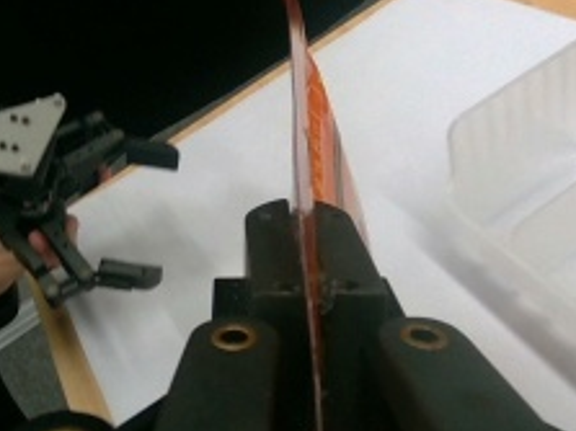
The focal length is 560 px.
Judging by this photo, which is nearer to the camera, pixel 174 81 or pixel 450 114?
pixel 450 114

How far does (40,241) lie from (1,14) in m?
0.70

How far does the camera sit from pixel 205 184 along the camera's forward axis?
1.668 ft

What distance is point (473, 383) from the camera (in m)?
0.06

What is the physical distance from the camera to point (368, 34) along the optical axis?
585mm

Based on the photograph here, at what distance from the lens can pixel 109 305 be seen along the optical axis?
0.45m

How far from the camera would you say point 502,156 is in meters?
0.38

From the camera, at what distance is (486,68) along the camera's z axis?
501 millimetres

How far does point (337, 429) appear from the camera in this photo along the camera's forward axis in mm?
79

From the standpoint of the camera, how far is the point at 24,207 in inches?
13.80

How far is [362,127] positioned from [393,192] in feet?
0.27

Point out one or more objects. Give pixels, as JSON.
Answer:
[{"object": "bag", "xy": [306, 138]}]

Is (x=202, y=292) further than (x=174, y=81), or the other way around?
(x=174, y=81)

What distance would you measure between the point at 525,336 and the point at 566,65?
0.17m

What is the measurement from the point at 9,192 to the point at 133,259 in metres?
0.15

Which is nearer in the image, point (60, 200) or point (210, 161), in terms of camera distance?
point (60, 200)

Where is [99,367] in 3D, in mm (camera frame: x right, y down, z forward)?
(-143, 115, 414)

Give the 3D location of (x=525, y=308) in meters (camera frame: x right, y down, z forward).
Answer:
(0.144, 0.057, 0.355)
